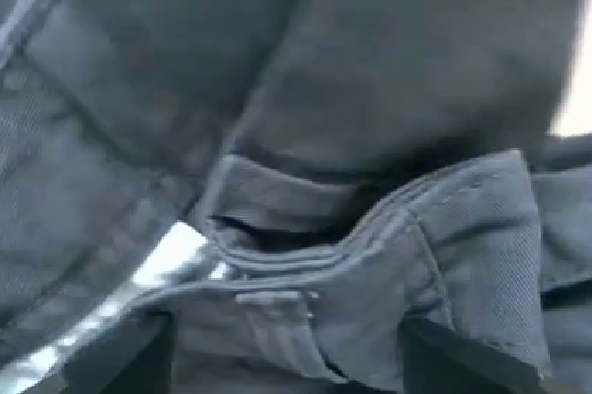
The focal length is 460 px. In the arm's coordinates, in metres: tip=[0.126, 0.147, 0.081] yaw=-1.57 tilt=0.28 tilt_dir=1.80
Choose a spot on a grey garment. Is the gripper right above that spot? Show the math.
Grey garment: at (359, 283)
Spot straight below the gripper: (290, 338)
Gap right in the image ≈ 0.015 m
Gap up in the image ≈ 0.018 m
Image right, in the arm's axes = (cos(yaw), sin(yaw)) = (cos(-1.57), sin(-1.57)) = (0.001, -1.000)
Image up, in the arm's axes = (-sin(yaw), cos(yaw)) = (1.000, 0.001)
Move = gap right × image right + gap up × image up = 0.015 × (0.001, -1.000) + 0.018 × (1.000, 0.001) = (0.018, -0.015) m
Goal = tip + move = (0.126, 0.147) + (0.018, -0.015) = (0.144, 0.132) m
Distance to move = √(0.018² + (-0.015)²) = 0.023 m
Lined up (within 0.02 m)? 0.023 ≥ 0.02, so no
